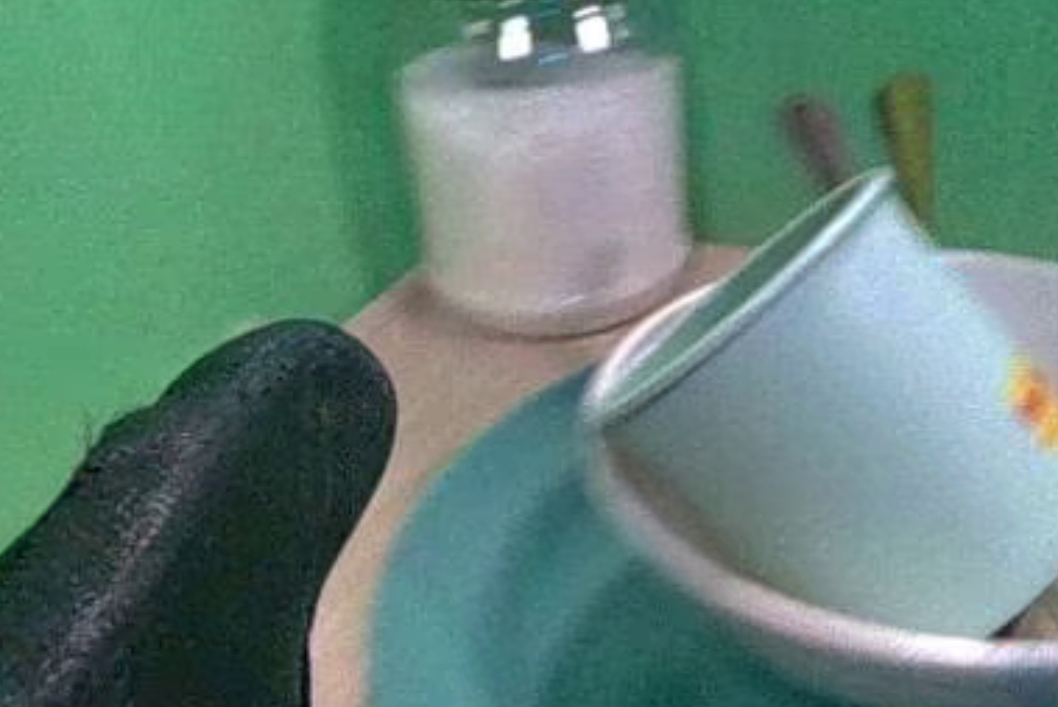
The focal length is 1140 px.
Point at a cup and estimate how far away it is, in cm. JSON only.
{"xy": [836, 423], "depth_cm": 21.4}
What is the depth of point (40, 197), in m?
0.327
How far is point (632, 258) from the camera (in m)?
0.429
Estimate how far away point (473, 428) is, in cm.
36.9
